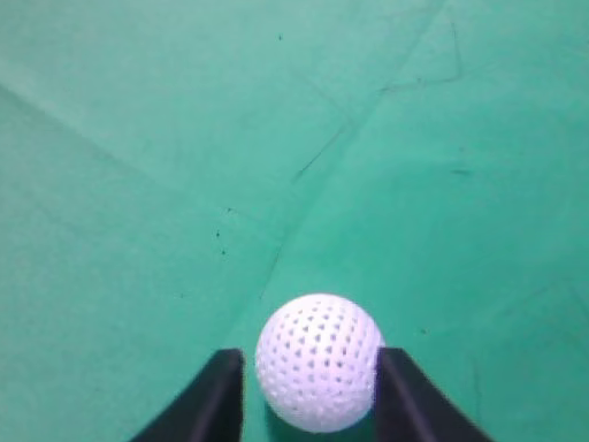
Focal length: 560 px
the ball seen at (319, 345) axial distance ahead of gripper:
3.4 cm
